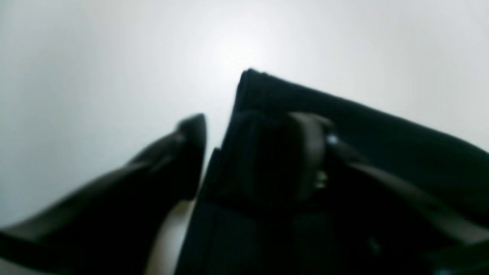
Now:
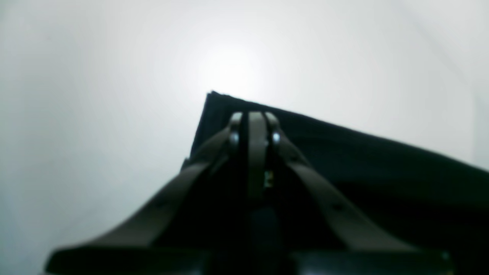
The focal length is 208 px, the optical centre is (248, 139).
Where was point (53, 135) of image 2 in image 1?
[54, 117]
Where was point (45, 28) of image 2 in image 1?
out of view
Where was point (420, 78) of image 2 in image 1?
[477, 65]
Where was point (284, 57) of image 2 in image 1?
[324, 33]
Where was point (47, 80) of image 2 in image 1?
[45, 51]
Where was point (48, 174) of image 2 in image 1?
[49, 163]
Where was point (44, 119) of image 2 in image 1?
[42, 98]
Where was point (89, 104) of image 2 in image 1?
[95, 81]
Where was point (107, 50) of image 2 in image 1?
[115, 16]
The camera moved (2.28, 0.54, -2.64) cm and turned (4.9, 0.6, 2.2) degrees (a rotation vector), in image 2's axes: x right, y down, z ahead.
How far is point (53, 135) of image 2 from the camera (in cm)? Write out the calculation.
Same point in image 1: (54, 117)
Lens distortion: small
Without the rotation = (54, 117) rotated by (-4.9, -0.6, -2.2) degrees = (50, 142)
Disparity in y = 142 - 135 = 7 px, too small to triangulate
Depth ~ 16.7 cm
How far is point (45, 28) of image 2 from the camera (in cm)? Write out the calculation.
Same point in image 1: out of view, so can't triangulate
Depth ~ 18.1 cm
